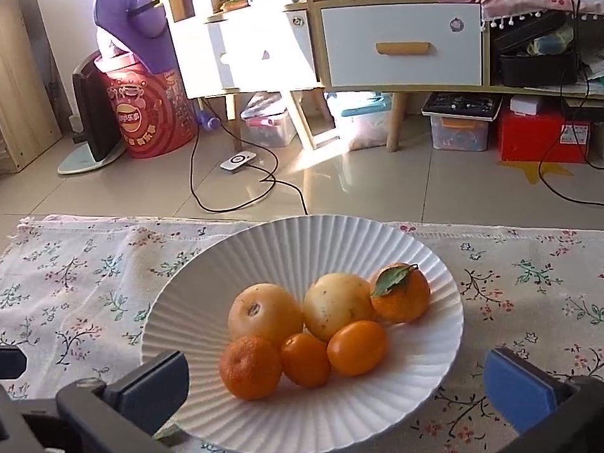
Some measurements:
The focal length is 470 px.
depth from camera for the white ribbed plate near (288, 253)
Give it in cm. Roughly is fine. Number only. 37
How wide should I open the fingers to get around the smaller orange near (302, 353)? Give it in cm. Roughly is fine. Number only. 3
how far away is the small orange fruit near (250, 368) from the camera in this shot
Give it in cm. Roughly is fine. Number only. 26
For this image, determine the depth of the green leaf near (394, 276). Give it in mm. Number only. 284
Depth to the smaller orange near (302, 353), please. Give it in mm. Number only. 276
